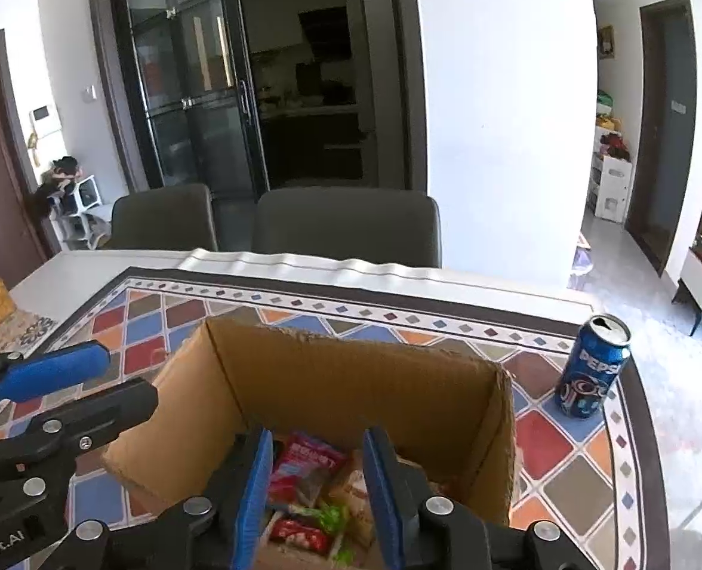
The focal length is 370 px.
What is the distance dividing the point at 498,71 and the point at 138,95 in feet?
5.39

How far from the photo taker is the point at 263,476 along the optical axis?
0.09 m

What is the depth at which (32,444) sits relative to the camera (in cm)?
7.0

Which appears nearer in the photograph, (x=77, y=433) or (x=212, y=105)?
(x=77, y=433)

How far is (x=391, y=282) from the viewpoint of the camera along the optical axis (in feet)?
1.95

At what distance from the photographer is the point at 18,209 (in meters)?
1.55

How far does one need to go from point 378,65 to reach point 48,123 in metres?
1.93

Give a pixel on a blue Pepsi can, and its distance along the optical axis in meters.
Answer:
(591,368), 0.305 meters

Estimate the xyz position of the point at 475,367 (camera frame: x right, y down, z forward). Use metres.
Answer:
(0.082, 0.052, 0.226)

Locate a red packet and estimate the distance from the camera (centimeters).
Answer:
(306, 464), 29.3 centimeters

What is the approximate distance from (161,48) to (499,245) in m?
1.77

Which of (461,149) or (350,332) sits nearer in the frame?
(350,332)

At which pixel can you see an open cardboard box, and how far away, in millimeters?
[348,380], 266 millimeters

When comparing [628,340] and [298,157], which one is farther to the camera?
[298,157]

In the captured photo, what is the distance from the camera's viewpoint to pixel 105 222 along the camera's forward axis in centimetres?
168.1

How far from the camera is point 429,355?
0.770ft

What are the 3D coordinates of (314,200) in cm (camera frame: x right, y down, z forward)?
(-6.7, -16.2, 69.3)

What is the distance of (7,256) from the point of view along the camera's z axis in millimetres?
1527

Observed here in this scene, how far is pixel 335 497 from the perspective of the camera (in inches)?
10.34

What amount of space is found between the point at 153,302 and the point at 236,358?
0.40 m
